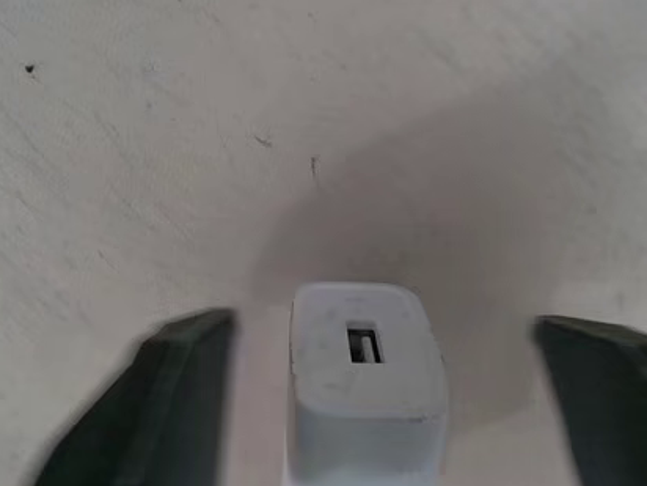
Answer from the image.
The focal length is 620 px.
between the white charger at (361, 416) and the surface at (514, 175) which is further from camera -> surface at (514, 175)
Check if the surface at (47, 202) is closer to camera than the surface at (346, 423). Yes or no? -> No.
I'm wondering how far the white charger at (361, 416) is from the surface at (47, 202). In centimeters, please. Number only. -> 6.9
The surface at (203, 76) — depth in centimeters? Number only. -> 10.3
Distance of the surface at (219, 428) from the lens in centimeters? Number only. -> 9.7
